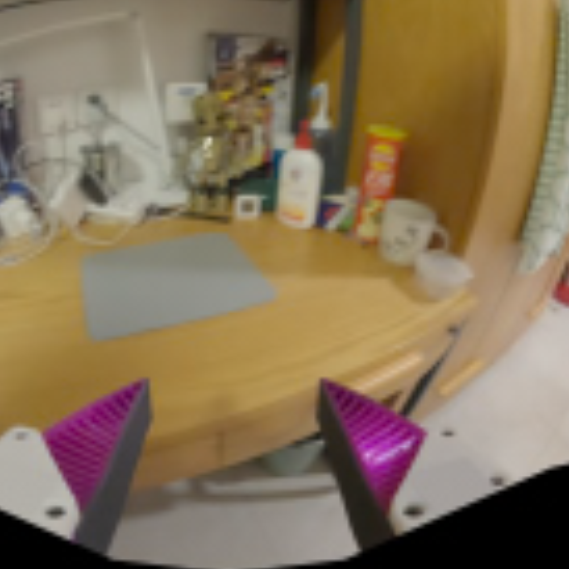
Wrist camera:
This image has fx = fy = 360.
Operator: Camera-to-spot at [122, 122] range?
Robot: 664 millimeters.
Operator: Tell me the distance from the viewpoint to the spot at [272, 205].
Robot: 738 millimeters.
Operator: From the camera, how far is the spot at [284, 409]?
Robot: 398 millimeters.
Operator: Quick sanity check: the spot at [438, 68] more than 290 millimeters out from the camera? True or false?
Robot: True.
Operator: Relative to the camera, is the spot at [22, 380] nearer than the spot at [193, 267]? True or false?
Robot: True.
Operator: The spot at [247, 508] — depth?
Robot: 926 millimeters.
